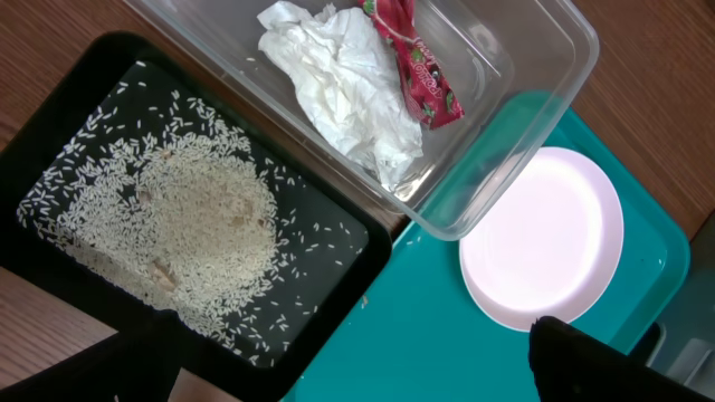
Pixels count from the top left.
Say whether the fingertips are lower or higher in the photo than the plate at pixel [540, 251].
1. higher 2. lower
2.
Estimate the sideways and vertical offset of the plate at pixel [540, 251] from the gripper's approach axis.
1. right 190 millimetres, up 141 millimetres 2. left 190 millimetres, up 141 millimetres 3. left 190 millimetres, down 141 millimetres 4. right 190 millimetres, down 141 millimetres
4.
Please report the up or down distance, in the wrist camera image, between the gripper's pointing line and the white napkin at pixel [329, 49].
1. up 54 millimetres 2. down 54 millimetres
1.
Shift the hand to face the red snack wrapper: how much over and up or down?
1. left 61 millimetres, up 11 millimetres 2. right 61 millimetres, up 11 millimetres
2.
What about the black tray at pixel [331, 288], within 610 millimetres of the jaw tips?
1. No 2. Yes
2.
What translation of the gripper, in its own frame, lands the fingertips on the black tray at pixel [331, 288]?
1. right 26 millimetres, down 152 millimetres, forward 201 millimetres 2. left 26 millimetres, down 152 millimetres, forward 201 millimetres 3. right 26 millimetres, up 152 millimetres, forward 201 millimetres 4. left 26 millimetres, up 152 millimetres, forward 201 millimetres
2.
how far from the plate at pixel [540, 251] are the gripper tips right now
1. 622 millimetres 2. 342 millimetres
2.
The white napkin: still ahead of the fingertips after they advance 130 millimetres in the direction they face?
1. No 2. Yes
2.
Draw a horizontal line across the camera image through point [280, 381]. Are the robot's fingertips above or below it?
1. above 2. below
1.
